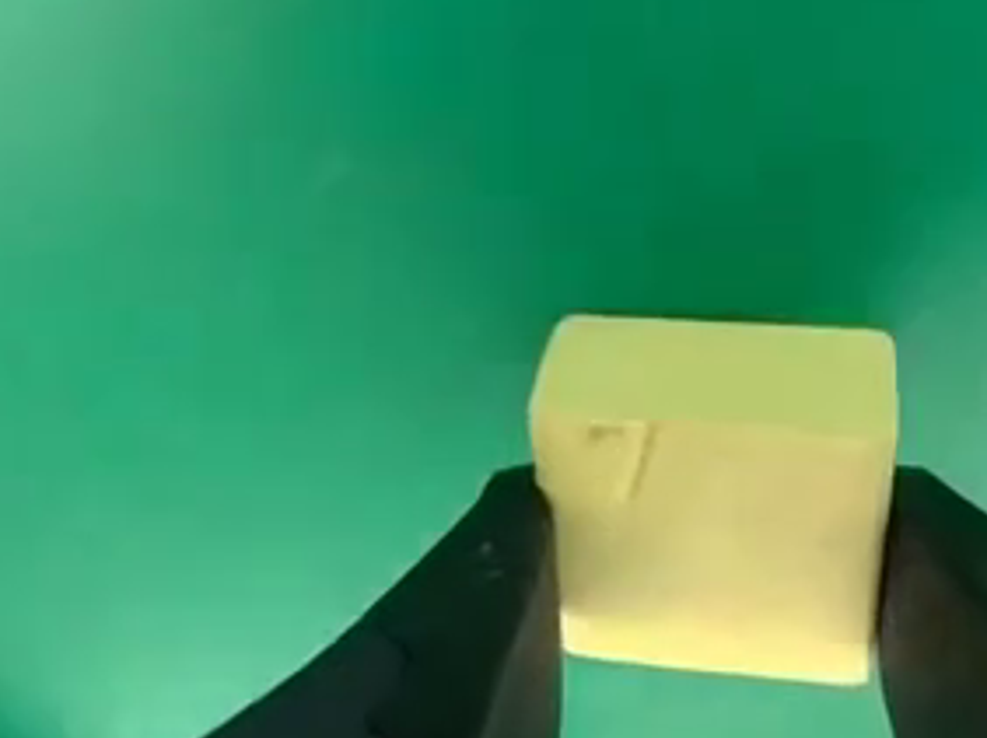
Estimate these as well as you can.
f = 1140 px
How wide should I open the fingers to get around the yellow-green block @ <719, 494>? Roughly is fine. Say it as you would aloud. three centimetres
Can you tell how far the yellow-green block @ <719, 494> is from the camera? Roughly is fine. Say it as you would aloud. nine centimetres
